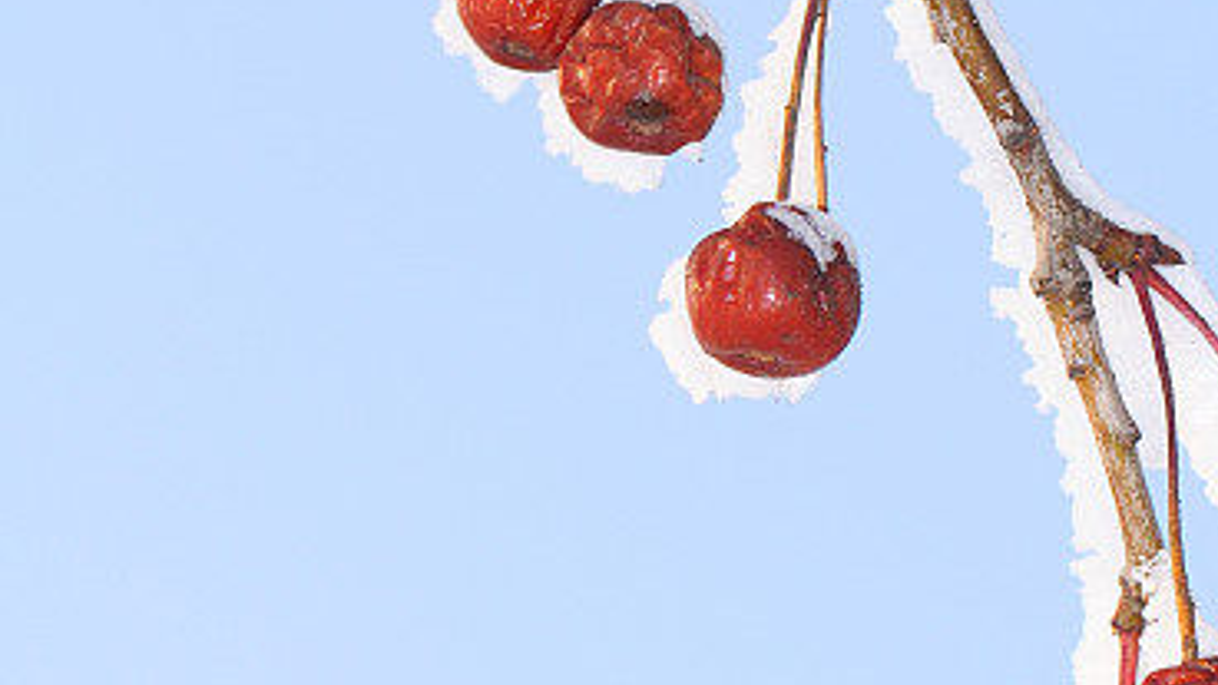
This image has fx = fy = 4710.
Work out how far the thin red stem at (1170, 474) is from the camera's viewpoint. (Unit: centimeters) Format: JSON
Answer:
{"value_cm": 28.2}
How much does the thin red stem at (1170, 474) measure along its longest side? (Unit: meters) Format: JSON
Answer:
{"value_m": 0.023}
